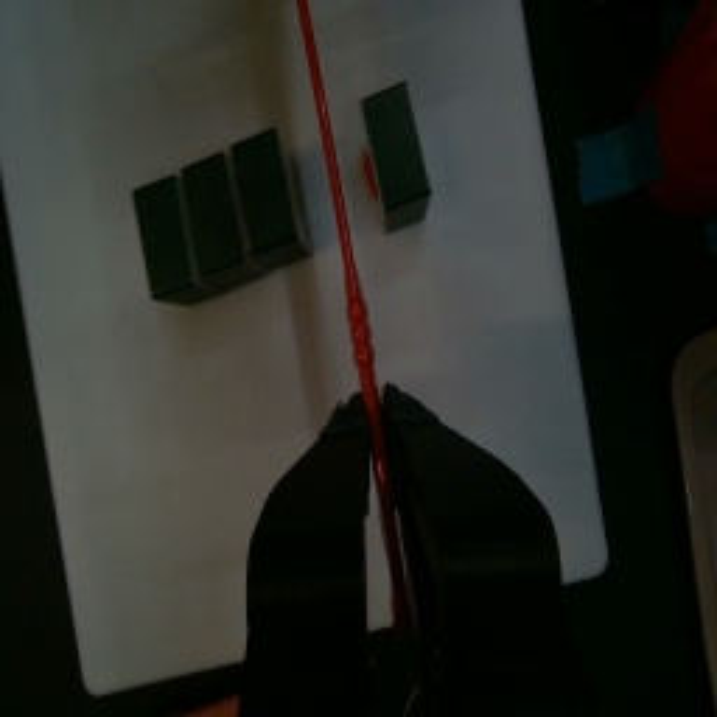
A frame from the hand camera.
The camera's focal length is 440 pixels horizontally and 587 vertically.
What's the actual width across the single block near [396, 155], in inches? 0.7 in.
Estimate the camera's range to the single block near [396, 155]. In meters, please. 0.170 m.
